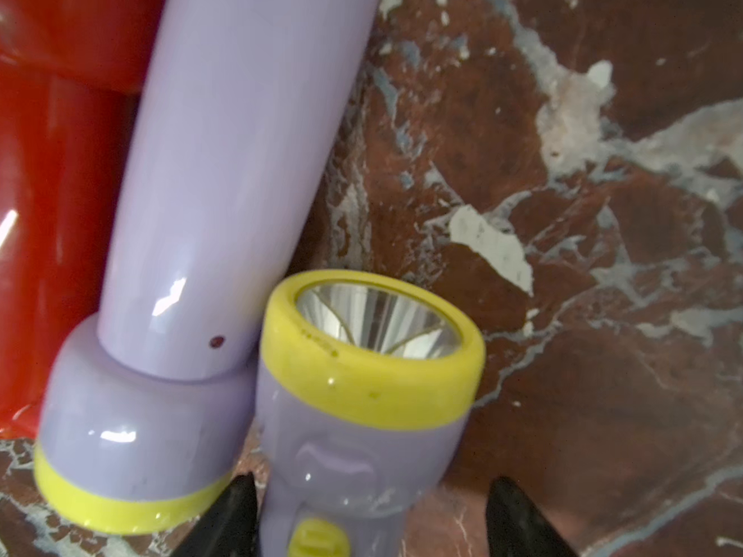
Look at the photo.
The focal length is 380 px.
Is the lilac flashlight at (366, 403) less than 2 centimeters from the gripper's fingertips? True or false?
False
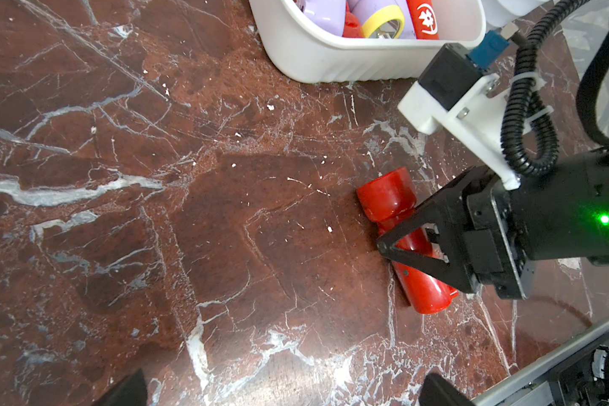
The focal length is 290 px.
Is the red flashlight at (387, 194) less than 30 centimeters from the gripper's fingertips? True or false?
True
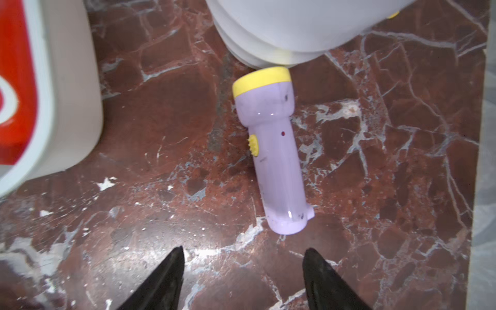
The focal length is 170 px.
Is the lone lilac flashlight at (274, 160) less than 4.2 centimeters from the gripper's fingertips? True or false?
False
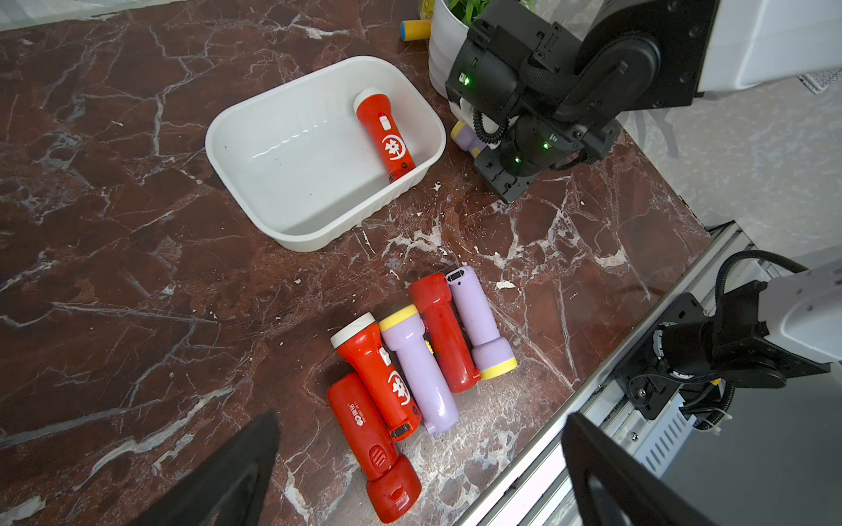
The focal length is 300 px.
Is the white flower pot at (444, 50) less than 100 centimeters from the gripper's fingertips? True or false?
True
